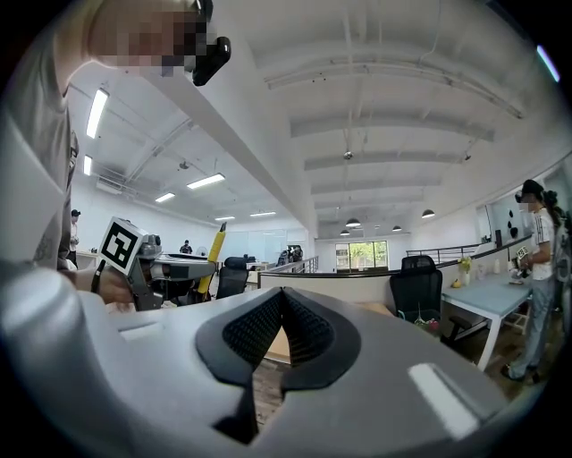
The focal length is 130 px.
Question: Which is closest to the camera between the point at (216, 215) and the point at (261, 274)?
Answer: The point at (261, 274) is closer to the camera.

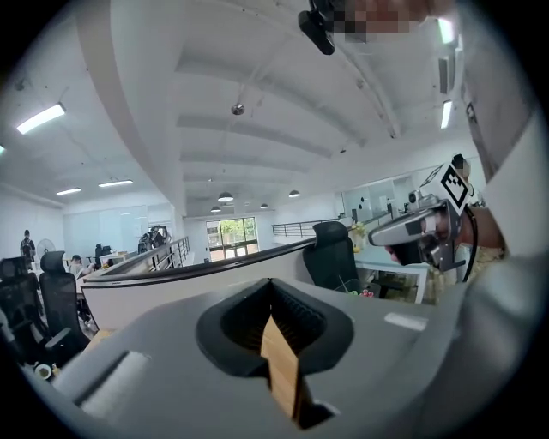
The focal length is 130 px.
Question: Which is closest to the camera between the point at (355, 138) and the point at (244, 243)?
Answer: The point at (355, 138) is closer to the camera.

